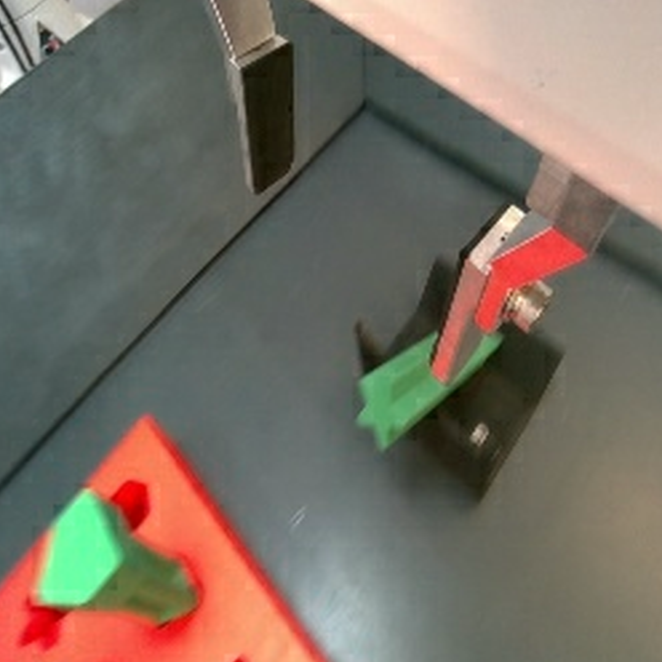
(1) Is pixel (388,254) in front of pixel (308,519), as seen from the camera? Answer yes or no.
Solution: No
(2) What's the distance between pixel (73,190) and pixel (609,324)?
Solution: 511 millimetres
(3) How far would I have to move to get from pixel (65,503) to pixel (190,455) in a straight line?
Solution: 123 millimetres
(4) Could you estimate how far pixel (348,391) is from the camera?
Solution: 380 millimetres
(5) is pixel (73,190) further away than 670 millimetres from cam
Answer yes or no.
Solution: No
